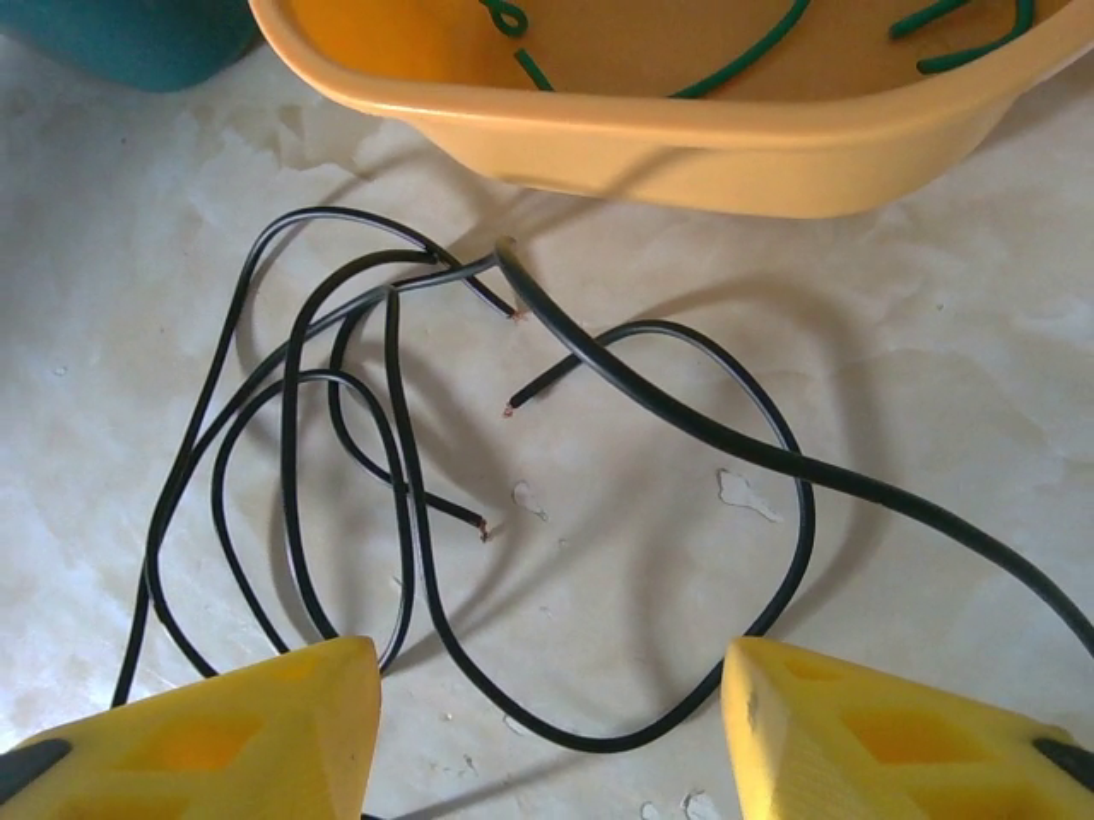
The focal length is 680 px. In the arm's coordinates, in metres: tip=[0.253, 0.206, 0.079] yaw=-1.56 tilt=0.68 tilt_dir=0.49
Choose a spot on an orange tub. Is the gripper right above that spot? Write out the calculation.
Orange tub: at (833, 127)
Spot straight below the gripper: (652, 604)
Gap right in the image ~ 0.041 m
Gap up in the image ~ 0.075 m
Image right, in the arm's axes = (cos(yaw), sin(yaw)) = (cos(-1.56), sin(-1.56)) = (0.011, -1.000)
Image up, in the arm's axes = (-sin(yaw), cos(yaw)) = (1.000, 0.011)
Move = gap right * image right + gap up * image up = 0.041 * (0.011, -1.000) + 0.075 * (1.000, 0.011) = (0.075, -0.040) m
New position = tip + move = (0.253, 0.206) + (0.075, -0.040) = (0.328, 0.166) m
Length of the move = sqrt(0.075**2 + (-0.040)**2) = 0.085 m
Lined up (within 0.02 m)? 0.085 >= 0.02, so no
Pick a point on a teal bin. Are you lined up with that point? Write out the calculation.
Teal bin: at (142, 43)
Spot straight below the gripper: (652, 604)
Gap right in the image ~ -0.135 m
Gap up in the image ~ 0.155 m
Image right, in the arm's axes = (cos(yaw), sin(yaw)) = (cos(-1.56), sin(-1.56)) = (0.011, -1.000)
Image up, in the arm's axes = (-sin(yaw), cos(yaw)) = (1.000, 0.011)
Move = gap right * image right + gap up * image up = -0.135 * (0.011, -1.000) + 0.155 * (1.000, 0.011) = (0.154, 0.137) m
New position = tip + move = (0.253, 0.206) + (0.154, 0.137) = (0.407, 0.343) m
Length of the move = sqrt(0.154**2 + 0.137**2) = 0.206 m
Lined up (within 0.02 m)? 0.206 >= 0.02, so no
